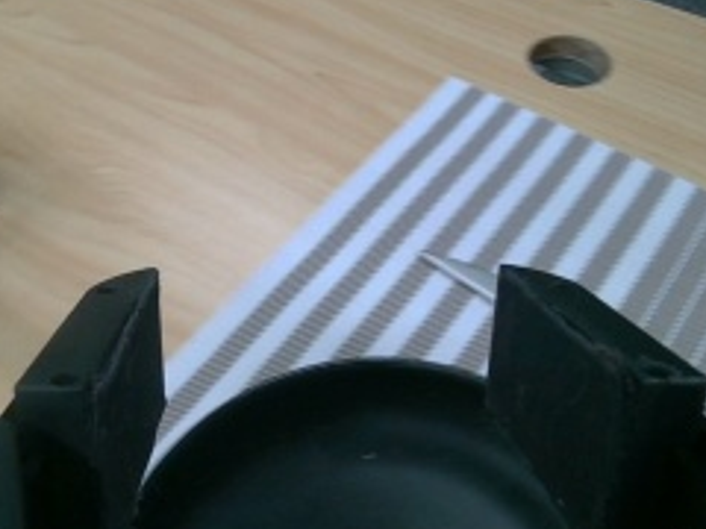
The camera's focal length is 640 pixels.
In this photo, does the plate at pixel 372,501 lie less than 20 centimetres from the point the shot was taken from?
no
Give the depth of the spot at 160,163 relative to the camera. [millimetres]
approx. 365 millimetres
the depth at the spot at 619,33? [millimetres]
approx. 433 millimetres
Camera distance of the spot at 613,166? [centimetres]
approx. 36.7 centimetres
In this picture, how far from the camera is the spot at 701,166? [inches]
approx. 14.5 inches
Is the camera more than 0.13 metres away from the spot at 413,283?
yes
